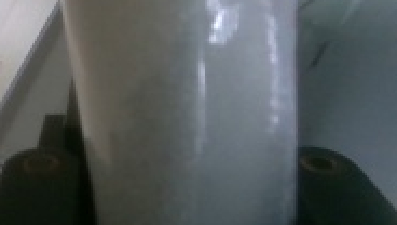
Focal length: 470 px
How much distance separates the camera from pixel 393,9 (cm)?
It's about 294.8 centimetres away.
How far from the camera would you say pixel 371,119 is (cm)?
282.6 centimetres.
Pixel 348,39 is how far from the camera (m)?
3.143 metres.
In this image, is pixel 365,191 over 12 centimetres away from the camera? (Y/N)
N
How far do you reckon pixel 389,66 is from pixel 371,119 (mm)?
The distance is about 323 millimetres.
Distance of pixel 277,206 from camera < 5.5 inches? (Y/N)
Y
